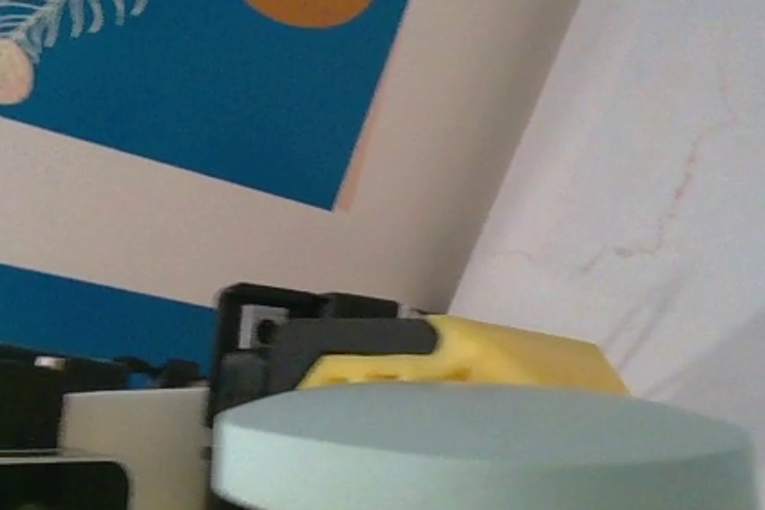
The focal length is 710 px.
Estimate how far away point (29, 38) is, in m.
0.546
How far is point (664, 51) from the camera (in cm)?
52.0
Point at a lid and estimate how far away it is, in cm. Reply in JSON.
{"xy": [476, 472], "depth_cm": 5.5}
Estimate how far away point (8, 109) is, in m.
0.561
